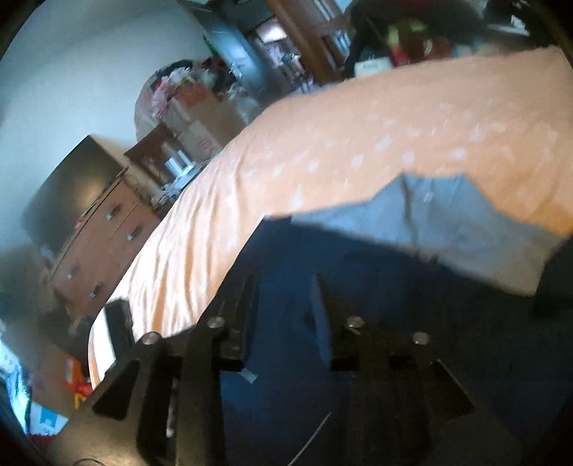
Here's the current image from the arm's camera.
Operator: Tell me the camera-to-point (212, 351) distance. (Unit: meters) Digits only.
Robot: 0.067
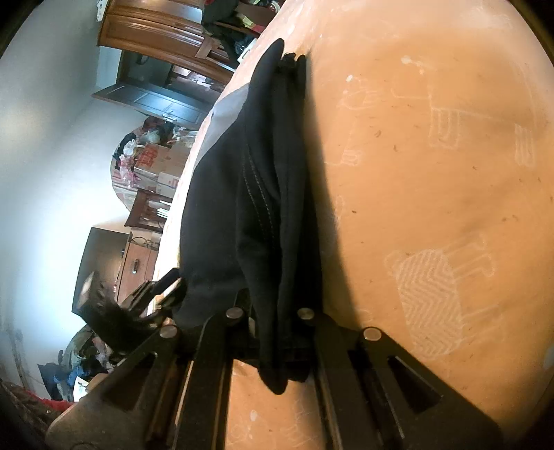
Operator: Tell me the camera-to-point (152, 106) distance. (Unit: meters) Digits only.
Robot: 1.925
